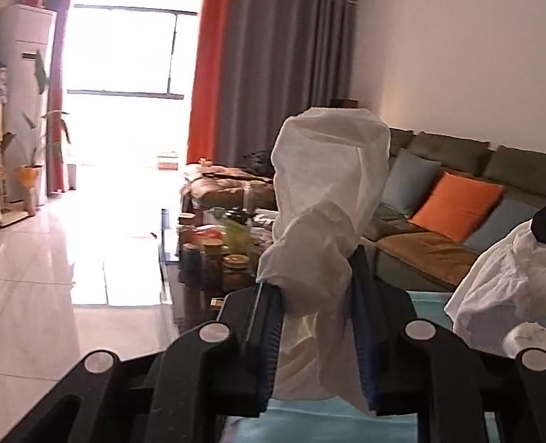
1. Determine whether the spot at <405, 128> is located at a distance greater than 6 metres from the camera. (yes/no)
No.
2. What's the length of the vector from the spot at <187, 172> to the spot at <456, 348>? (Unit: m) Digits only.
3.14
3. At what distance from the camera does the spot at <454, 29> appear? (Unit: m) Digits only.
2.44
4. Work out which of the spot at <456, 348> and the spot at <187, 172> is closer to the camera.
spot at <456, 348>
